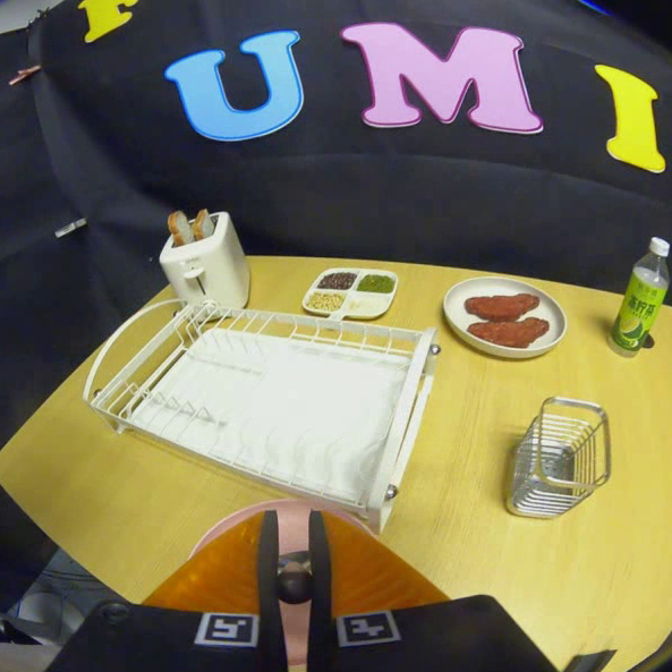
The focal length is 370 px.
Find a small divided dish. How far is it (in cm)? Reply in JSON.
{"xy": [351, 292], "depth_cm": 64.6}
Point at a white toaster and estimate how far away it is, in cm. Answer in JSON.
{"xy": [205, 262], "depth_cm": 57.4}
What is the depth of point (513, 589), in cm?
24.2
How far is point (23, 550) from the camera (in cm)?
85.2
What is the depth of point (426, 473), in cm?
37.4
